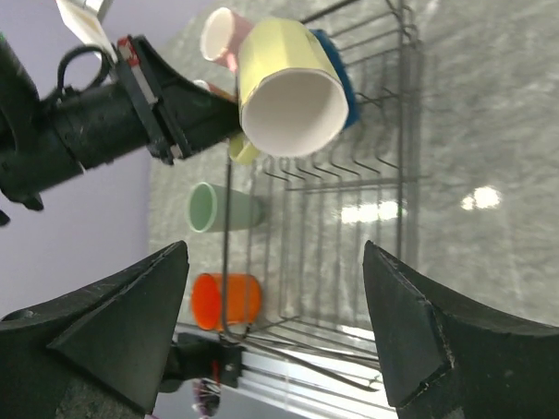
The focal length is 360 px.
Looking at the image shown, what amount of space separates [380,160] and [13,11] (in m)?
0.848

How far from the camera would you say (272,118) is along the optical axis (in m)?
0.274

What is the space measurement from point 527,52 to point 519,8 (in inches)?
1.98

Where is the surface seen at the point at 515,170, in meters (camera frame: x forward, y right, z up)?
(0.363, 0.241, 0.040)

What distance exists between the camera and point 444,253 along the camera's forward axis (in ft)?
1.330

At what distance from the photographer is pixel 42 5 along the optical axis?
0.822m

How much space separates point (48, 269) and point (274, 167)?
542 mm

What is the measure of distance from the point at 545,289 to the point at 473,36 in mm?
283

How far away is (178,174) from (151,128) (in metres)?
0.572

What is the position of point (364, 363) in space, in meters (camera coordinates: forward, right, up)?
(0.463, 0.109, -0.198)

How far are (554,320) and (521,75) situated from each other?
246 millimetres

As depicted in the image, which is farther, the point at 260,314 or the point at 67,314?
the point at 260,314

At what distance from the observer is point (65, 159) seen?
266 mm

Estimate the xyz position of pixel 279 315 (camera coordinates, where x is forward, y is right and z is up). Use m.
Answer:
(0.574, 0.000, -0.167)

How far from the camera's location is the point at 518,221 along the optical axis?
35.7 centimetres

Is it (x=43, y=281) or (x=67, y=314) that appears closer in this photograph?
(x=67, y=314)

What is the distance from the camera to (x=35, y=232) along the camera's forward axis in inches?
29.91

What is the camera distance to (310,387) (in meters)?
0.517

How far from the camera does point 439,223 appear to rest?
1.353ft

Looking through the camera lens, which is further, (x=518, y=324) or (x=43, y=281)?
(x=43, y=281)

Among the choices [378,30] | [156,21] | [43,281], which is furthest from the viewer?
[156,21]

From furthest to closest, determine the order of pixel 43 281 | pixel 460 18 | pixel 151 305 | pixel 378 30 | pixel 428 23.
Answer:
pixel 43 281 → pixel 378 30 → pixel 428 23 → pixel 460 18 → pixel 151 305

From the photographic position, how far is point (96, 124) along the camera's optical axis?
26.9 centimetres
